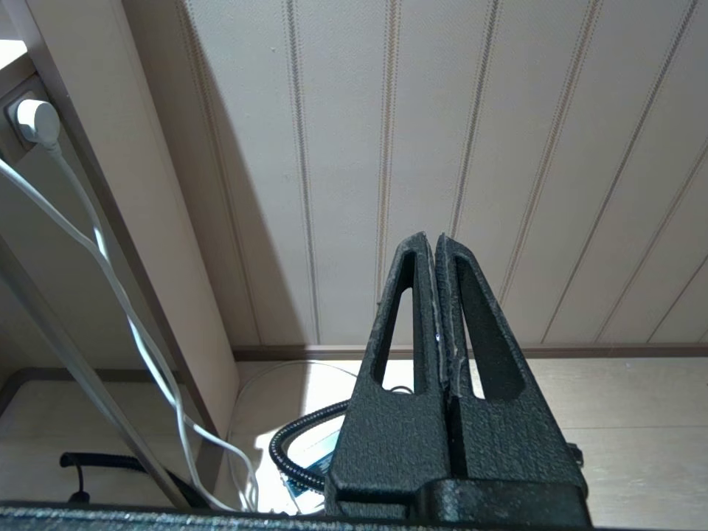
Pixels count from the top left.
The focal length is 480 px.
The spot at 91,47 or the spot at 440,26: which one is nearer the camera? Answer: the spot at 91,47
The spot at 664,275 or the spot at 67,91: which one is nearer the camera? Answer: the spot at 67,91
The spot at 358,212 is how far from the camera (inches)? Answer: 28.8 in
What's the distance to the spot at 245,165 from the camera position (inches)? Answer: 27.0 in
